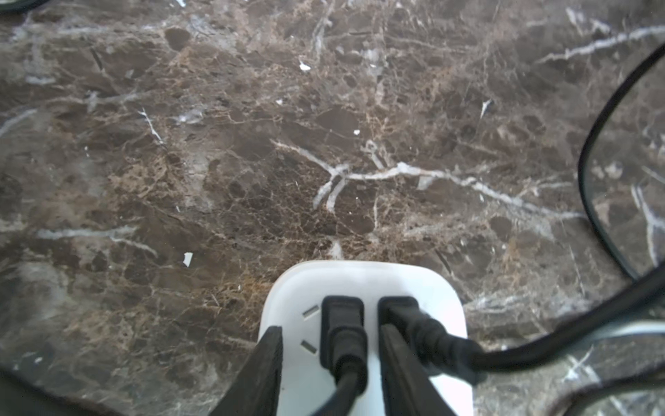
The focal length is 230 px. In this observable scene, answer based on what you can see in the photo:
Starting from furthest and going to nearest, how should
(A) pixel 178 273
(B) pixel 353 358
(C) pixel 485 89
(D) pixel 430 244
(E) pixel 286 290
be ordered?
(C) pixel 485 89, (D) pixel 430 244, (A) pixel 178 273, (E) pixel 286 290, (B) pixel 353 358

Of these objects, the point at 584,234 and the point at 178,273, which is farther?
the point at 584,234

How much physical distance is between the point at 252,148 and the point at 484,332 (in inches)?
6.97

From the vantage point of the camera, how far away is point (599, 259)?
0.527 ft

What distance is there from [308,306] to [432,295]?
5.9 cm

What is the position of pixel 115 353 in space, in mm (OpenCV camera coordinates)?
(-108, 69, 117)

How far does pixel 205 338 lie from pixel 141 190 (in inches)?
3.39

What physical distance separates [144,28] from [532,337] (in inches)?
12.24

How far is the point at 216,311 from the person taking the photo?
4.96 inches

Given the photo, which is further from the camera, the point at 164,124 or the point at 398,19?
the point at 398,19

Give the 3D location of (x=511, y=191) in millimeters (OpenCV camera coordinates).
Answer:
(127, -11, 163)

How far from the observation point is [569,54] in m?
0.196

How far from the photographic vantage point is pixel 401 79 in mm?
170

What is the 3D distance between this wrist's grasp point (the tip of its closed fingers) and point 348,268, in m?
0.029

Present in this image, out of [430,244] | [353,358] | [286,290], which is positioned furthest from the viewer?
[430,244]

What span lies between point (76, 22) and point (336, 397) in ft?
0.802

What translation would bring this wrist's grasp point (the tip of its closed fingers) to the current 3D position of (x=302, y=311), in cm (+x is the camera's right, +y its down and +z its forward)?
(-1.2, -0.6, 1.0)

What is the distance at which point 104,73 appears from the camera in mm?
144

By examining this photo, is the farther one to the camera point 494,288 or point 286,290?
point 494,288

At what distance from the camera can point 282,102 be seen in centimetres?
15.5

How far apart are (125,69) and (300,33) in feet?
0.379

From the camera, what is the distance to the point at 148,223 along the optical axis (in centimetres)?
13.1

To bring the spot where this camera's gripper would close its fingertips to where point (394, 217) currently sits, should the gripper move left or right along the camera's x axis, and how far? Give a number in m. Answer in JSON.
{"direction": "right", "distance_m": 0.041}

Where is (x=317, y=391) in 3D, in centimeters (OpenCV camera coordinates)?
(-0.5, 7.4, 10.0)

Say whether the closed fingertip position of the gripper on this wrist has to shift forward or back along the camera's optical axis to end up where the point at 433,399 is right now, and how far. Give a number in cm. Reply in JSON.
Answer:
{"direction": "back", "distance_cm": 3.5}

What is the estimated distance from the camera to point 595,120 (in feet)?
0.606

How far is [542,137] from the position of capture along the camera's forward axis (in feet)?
0.575
